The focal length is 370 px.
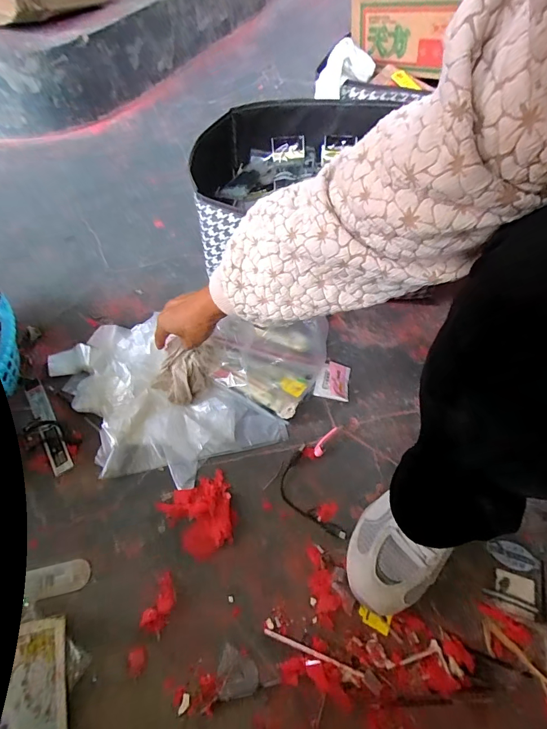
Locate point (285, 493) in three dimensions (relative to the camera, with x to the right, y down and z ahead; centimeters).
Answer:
(1.6, 17.8, 51.6)

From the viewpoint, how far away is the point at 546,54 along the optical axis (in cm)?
10.6

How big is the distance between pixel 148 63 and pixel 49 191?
19.63 inches

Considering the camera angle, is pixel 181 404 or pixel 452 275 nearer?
pixel 452 275

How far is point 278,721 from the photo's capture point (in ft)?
1.305

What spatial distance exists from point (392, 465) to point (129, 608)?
0.385 m

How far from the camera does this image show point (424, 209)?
197 millimetres

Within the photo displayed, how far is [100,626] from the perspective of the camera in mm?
447

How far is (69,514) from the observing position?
51.1 cm

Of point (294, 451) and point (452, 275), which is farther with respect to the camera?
point (294, 451)

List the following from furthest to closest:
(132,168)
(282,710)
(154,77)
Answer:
(154,77), (132,168), (282,710)

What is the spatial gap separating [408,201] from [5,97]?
113.9 cm

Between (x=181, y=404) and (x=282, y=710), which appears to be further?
(x=181, y=404)

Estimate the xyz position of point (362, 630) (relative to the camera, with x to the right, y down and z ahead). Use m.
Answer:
(0.104, 0.309, 0.434)

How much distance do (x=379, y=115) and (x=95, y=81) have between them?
756mm

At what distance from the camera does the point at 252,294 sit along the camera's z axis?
0.344 metres

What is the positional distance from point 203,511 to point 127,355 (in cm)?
26.4

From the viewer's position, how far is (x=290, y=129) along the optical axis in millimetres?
744

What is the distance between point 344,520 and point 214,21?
1.505 m

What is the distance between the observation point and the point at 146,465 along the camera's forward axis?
0.539 meters

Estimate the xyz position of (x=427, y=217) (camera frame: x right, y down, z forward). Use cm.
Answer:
(8.1, -7.7, 19.7)

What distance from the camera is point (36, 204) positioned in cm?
86.9

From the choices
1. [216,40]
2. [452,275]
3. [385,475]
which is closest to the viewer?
[452,275]
